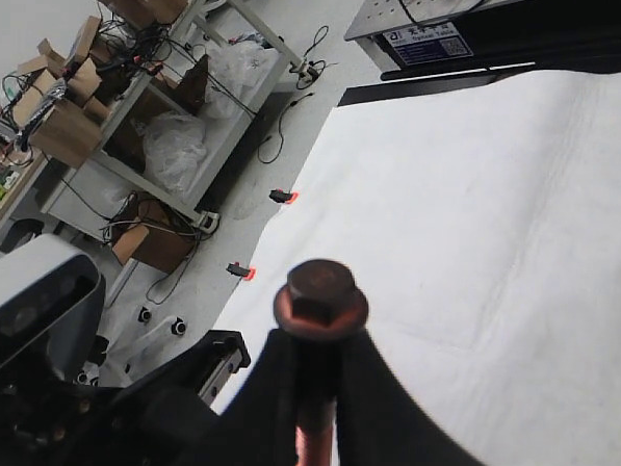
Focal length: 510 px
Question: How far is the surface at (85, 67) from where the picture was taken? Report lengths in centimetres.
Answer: 197 centimeters.

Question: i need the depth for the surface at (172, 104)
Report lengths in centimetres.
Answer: 241 centimeters.

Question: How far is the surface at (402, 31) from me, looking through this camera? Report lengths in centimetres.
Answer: 67 centimeters.

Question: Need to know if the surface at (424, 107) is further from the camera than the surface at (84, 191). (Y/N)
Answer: N.

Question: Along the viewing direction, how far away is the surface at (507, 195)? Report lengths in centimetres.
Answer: 47 centimeters.

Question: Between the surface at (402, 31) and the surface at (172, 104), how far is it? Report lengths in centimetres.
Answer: 194 centimeters.

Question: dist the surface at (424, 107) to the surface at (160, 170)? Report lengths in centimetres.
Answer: 185 centimeters.

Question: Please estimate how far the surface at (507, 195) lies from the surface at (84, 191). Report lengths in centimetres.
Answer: 219 centimeters.

